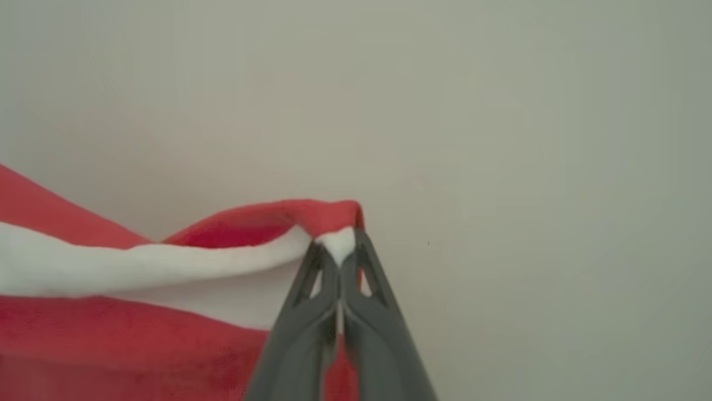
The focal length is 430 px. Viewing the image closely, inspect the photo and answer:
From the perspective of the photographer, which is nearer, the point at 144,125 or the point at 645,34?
the point at 645,34

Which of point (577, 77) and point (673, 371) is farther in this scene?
point (673, 371)

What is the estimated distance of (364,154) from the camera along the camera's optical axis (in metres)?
0.259

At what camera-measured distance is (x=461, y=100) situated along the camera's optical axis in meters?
0.239

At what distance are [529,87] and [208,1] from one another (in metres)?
0.185

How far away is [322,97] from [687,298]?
0.823ft

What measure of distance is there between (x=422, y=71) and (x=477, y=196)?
79mm

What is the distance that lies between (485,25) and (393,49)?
4.9cm

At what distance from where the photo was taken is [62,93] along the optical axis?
11.29 inches

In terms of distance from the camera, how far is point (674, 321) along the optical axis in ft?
0.835

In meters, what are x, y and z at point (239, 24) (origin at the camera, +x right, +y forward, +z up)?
(-0.067, 0.249, 0.100)

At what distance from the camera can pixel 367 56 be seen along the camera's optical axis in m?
0.241

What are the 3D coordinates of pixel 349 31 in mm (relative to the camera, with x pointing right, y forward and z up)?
(-4, 239, 92)

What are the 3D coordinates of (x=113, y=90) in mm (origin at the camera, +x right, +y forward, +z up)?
(-157, 278, 71)

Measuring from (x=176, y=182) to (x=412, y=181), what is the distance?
16.0 centimetres

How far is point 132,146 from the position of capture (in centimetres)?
28.9

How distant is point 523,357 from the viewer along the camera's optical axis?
0.931 ft

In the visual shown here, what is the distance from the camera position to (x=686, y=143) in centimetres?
22.3

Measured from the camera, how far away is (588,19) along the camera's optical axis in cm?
21.5

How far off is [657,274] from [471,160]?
0.132m

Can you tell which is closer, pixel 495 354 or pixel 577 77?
pixel 577 77
